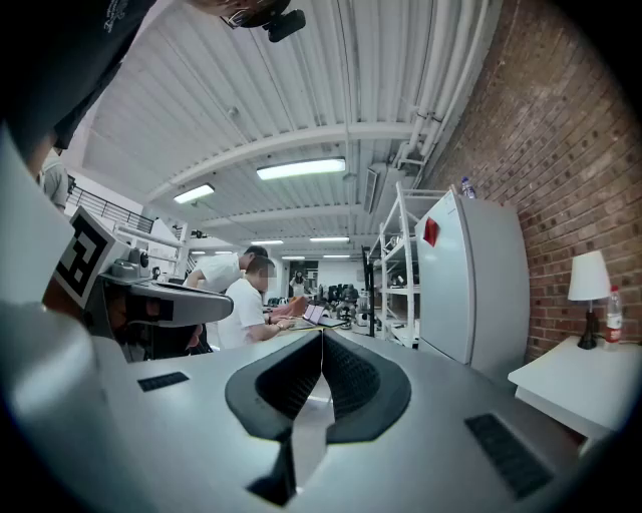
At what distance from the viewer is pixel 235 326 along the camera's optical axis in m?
0.784

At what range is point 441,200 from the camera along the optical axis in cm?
68.0

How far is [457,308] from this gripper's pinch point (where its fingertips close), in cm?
81.1

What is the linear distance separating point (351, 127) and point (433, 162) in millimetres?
1115

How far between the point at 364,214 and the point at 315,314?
2.862m

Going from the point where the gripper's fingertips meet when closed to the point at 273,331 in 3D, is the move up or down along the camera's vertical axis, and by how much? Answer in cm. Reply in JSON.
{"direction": "down", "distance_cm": 45.5}

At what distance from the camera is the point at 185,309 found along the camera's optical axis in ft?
0.353

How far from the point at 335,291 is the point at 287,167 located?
373.2 centimetres

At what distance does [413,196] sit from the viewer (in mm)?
1222

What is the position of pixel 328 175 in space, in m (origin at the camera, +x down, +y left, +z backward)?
(-1.338, -0.112, -2.412)

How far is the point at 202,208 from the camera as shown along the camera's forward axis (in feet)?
10.620

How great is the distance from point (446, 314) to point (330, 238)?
146.39 inches

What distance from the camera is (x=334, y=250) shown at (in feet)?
14.698

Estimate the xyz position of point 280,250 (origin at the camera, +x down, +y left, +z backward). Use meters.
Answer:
(-0.091, 1.305, -4.638)

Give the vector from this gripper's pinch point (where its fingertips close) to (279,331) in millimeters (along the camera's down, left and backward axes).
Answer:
(481, 287, -848)

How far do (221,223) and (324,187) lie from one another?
3106 millimetres

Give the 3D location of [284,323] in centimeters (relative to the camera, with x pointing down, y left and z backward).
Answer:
(51.3, 27.8, -104.2)

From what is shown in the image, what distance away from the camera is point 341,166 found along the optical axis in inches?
67.23

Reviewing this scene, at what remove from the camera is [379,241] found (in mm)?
2672

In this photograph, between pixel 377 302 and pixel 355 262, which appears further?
pixel 355 262

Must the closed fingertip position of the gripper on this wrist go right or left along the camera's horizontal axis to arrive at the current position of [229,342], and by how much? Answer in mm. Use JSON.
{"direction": "left", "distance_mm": 568}

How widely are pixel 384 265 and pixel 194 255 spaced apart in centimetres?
601.1

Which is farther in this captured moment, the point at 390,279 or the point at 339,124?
the point at 390,279

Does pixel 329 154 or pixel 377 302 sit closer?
pixel 329 154

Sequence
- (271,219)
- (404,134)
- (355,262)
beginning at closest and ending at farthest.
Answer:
1. (404,134)
2. (271,219)
3. (355,262)

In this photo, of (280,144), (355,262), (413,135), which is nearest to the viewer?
(413,135)

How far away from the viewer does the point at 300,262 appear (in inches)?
186.83
